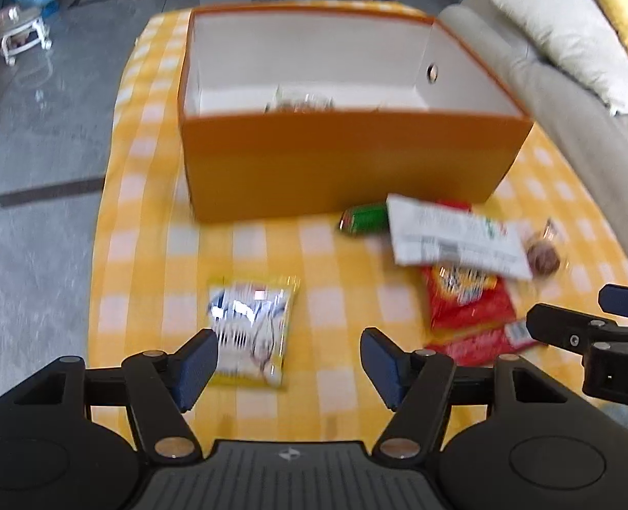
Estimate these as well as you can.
Determine whether the orange cardboard box at (338,164) is located at a distance greater than 54 centimetres from the camera.
No

the depth at point (375,164)?
About 29.1 centimetres

How far off is the yellow-white packet at (253,329) from whoever took this picture?
About 25.5 centimetres

